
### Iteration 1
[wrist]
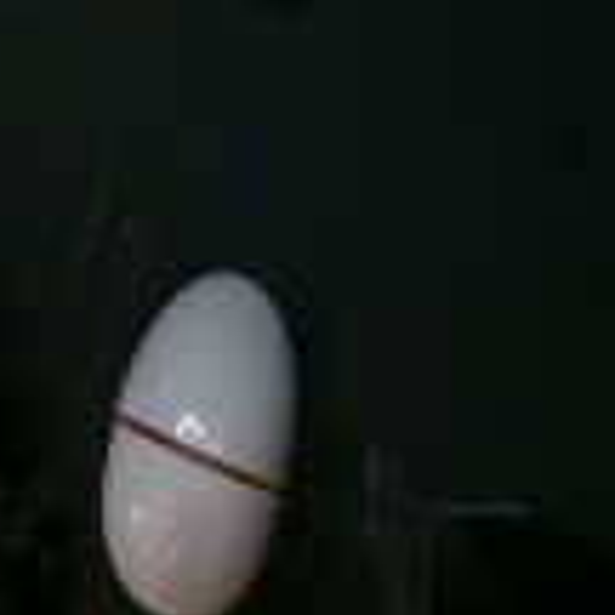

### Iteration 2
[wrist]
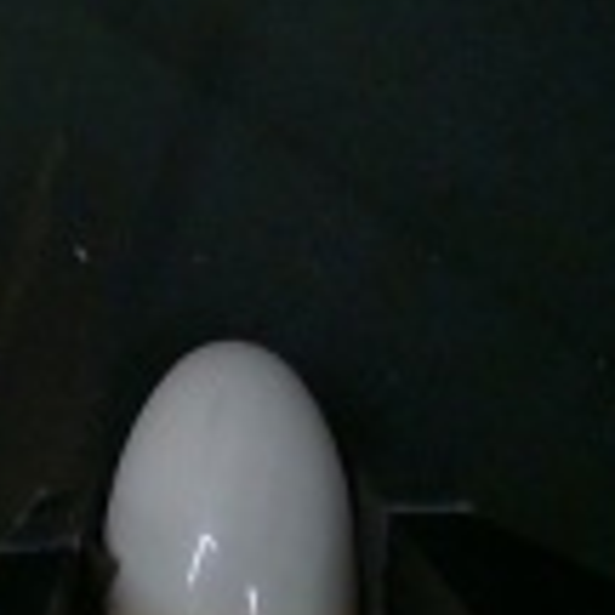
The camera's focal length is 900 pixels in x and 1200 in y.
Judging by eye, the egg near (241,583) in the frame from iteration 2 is 4.5 inches from the camera.
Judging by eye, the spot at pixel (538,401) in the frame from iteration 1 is 8.5 inches from the camera.
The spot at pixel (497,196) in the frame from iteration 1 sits 8.5 inches from the camera.
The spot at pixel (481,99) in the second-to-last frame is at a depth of 8.4 inches.
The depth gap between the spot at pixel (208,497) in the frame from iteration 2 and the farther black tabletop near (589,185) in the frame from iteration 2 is 1.4 inches.
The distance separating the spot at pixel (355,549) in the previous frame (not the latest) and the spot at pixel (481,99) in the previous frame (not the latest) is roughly 3.3 inches.
